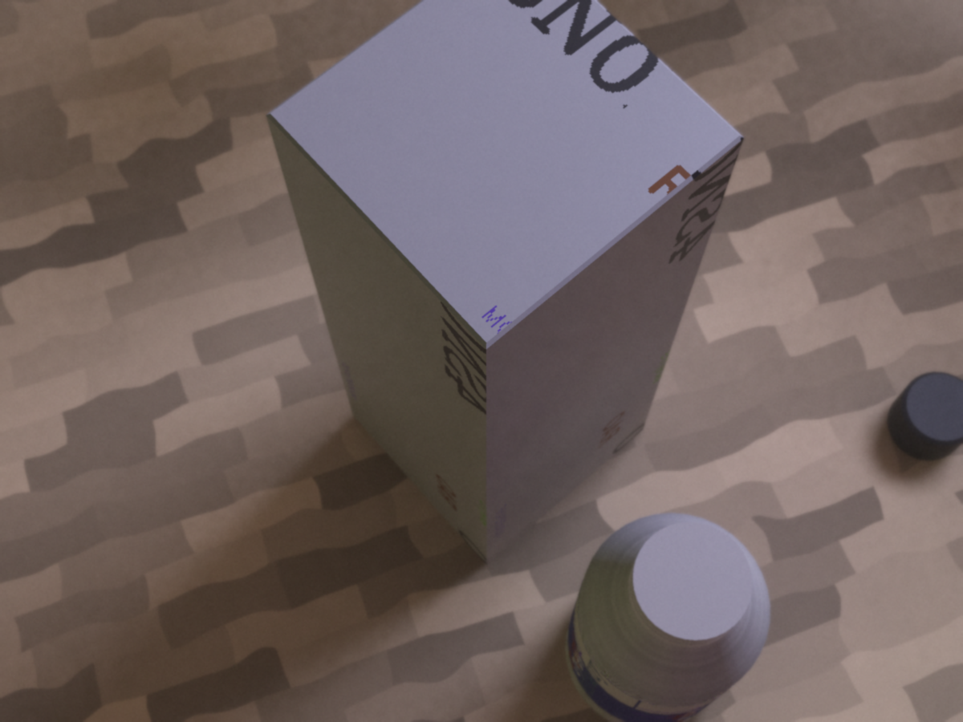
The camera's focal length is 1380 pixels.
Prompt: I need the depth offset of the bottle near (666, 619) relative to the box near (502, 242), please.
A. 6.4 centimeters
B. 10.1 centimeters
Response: A. 6.4 centimeters

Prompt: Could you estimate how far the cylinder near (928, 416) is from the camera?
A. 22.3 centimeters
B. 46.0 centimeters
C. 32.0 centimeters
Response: B. 46.0 centimeters

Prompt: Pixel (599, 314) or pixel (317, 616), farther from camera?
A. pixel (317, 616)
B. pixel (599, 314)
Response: A. pixel (317, 616)

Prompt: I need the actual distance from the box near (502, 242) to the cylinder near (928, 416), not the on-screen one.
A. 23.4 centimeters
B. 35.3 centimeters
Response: A. 23.4 centimeters

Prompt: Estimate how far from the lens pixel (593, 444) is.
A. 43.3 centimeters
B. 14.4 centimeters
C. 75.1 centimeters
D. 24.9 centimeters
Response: A. 43.3 centimeters

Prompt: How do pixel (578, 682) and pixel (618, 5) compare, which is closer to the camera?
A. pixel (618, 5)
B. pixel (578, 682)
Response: B. pixel (578, 682)

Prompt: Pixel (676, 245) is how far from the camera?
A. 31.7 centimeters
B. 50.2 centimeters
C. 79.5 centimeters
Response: A. 31.7 centimeters

